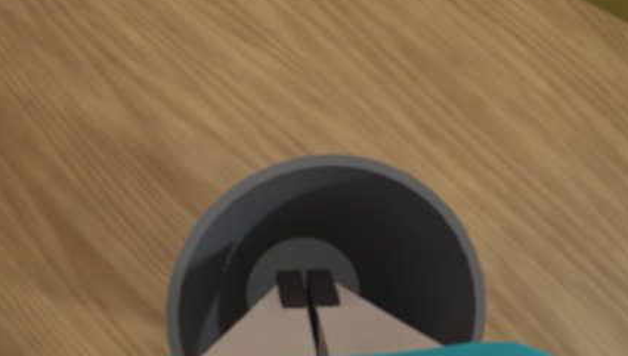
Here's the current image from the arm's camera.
The z-distance from the camera to the cup @ x=336, y=231 is 204 mm.
The spot at x=514, y=325 is at a depth of 236 mm.
The picture puts the spot at x=605, y=40 at a depth of 270 mm.
The spot at x=506, y=113 sits 255 mm from the camera.
The actual distance between the spot at x=550, y=265 and the cup @ x=336, y=231 is close to 123 mm.
The straight-line distance between the spot at x=83, y=31 and the spot at x=139, y=49 is 36 mm.
The spot at x=550, y=265 lies at roughly 243 mm from the camera.
Seen from the camera, the spot at x=291, y=77 lies at a depth of 249 mm.
